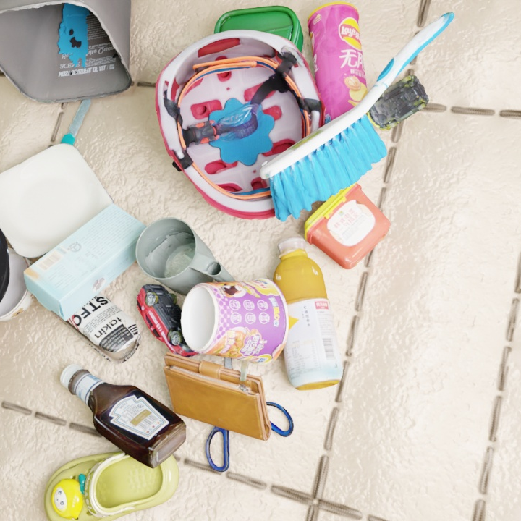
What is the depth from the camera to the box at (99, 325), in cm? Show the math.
Edges: (83, 306), (134, 353)
True size parallel to the image plane ≈ 9.9 cm
Size in pixels = sqrt((134 - 83)^2 + (353 - 306)^2) = 69 px
Focal length ≈ 660 px
Distance from the camera = focal length * true size / size in pixels = 660 * 9.9 / 69 = 94.7 cm
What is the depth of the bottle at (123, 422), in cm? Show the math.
Edges: (63, 370), (175, 451)
True size parallel to the image plane ≈ 18.3 cm
Size in pixels = sqrt((175 - 63)^2 + (451 - 370)^2) = 138 px
Distance from the camera = focal length * true size / size in pixels = 660 * 18.3 / 138 = 87.5 cm
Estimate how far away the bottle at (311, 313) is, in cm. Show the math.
Edges: (291, 237), (319, 388)
True size parallel to the image plane ≈ 19.3 cm
Size in pixels = sqrt((319 - 291)^2 + (388 - 237)^2) = 154 px
Distance from the camera = focal length * true size / size in pixels = 660 * 19.3 / 154 = 82.7 cm
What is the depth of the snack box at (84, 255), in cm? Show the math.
Edges: (38, 301), (138, 220)
True size parallel to the image plane ≈ 17.9 cm
Size in pixels = sqrt((138 - 38)^2 + (301 - 220)^2) = 129 px
Distance from the camera = focal length * true size / size in pixels = 660 * 17.9 / 129 = 91.6 cm
